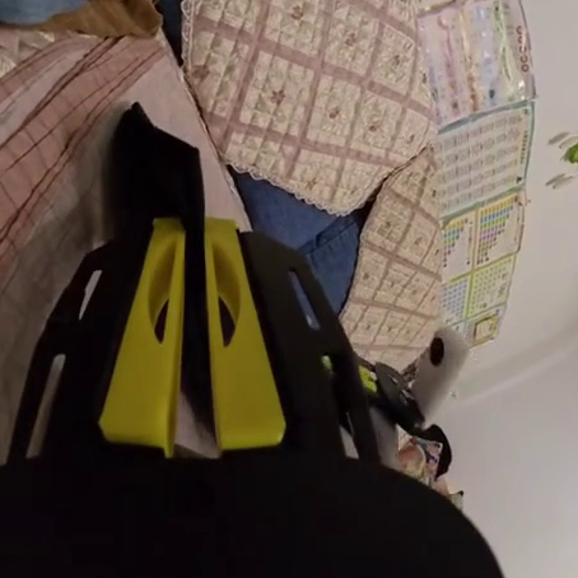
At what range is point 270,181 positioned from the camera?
956 millimetres

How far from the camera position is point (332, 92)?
0.887 metres

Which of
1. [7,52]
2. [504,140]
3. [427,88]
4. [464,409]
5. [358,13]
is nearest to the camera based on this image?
[7,52]

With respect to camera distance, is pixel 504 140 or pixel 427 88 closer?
pixel 427 88

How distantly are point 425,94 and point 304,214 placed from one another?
0.602m

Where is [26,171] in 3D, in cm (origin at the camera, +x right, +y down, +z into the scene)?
(-16.6, -7.1, 17.9)

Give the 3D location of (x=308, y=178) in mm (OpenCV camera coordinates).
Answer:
(64, -311, 1012)

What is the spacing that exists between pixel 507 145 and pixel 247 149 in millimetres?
1726

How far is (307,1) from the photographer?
705 mm

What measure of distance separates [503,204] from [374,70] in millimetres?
1602

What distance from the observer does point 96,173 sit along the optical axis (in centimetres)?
26.2

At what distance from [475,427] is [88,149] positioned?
13.179ft

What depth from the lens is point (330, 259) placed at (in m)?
1.335

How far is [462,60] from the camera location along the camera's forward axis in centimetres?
142.2

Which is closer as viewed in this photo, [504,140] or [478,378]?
[504,140]

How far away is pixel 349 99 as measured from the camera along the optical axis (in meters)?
0.931

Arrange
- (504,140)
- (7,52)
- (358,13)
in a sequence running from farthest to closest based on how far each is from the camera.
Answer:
(504,140) > (358,13) > (7,52)

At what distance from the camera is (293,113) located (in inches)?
33.91

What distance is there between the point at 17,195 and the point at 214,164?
65.2 cm

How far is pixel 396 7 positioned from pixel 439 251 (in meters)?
1.060

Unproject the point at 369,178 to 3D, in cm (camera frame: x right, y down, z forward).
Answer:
(28.3, -35.7, 118.3)

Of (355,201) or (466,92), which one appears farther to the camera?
(466,92)

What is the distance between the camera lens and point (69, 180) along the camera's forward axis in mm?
224
